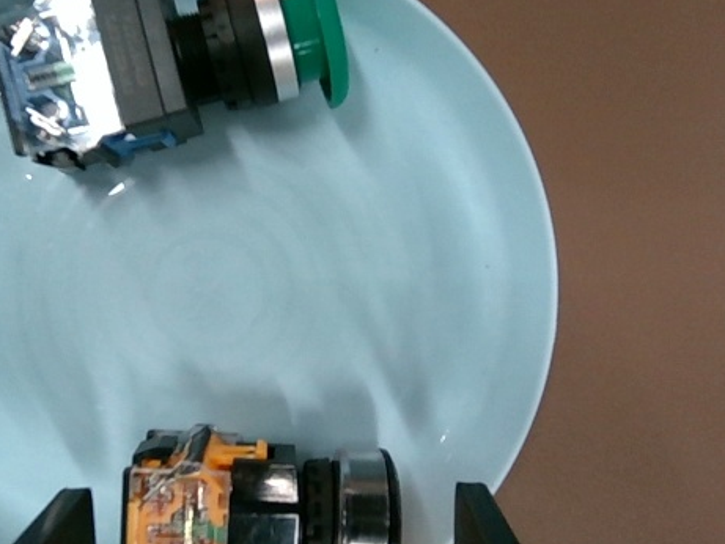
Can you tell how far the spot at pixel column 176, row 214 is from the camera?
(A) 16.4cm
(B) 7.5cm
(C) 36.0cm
(A) 16.4cm
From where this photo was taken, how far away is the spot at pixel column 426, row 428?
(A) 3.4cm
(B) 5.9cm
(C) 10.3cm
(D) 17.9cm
(D) 17.9cm
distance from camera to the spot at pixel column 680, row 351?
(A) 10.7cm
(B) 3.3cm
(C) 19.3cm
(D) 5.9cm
(C) 19.3cm
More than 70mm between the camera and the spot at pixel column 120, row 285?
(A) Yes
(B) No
(A) Yes
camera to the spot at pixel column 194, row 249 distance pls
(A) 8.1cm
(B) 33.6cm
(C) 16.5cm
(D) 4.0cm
(C) 16.5cm
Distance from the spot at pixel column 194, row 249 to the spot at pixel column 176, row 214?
1.1cm.
